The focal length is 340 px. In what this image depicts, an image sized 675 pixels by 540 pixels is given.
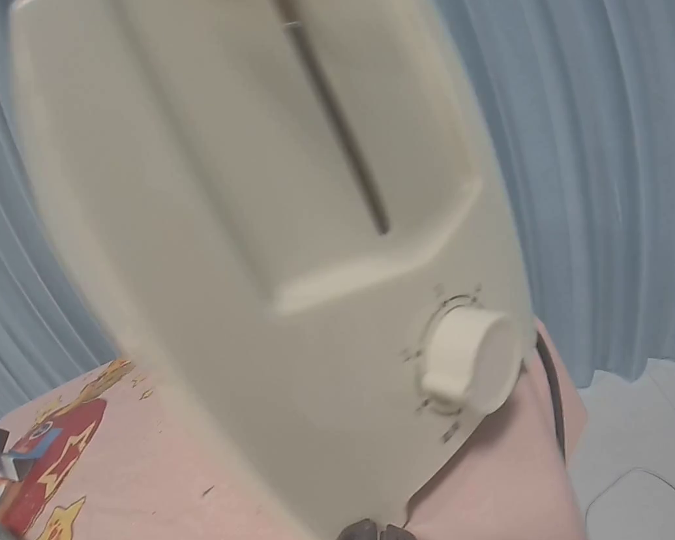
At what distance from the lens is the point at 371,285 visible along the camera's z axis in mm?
77

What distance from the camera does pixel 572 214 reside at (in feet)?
2.371

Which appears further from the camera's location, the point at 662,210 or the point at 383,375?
the point at 662,210

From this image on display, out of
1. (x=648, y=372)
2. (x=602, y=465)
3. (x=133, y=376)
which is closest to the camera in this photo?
(x=133, y=376)

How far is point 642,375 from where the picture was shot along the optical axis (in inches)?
31.50

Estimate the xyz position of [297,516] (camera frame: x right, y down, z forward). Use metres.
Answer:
(-0.011, 0.058, 0.067)

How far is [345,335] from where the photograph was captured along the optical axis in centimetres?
7.2

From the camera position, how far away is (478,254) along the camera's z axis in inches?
3.76

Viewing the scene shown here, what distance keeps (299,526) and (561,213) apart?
89.3 cm

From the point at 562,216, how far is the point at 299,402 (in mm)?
887

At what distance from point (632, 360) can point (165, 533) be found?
122.9 cm

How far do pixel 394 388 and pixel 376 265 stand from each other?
30mm

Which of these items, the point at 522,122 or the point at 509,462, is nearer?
the point at 509,462

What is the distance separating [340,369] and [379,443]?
0.083 feet

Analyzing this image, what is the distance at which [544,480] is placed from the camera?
3.10 inches

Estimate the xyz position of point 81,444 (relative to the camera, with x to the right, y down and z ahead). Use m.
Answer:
(-0.249, 0.147, 0.253)

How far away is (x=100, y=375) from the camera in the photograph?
44.0cm

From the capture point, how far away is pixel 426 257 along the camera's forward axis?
0.085m

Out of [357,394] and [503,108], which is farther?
[503,108]

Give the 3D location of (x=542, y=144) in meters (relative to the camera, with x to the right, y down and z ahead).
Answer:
(0.442, -0.303, 0.677)

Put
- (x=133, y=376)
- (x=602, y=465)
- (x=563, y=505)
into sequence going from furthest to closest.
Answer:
1. (x=602, y=465)
2. (x=133, y=376)
3. (x=563, y=505)

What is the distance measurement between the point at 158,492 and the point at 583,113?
3.061 ft

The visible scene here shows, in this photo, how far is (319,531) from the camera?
7.0 centimetres
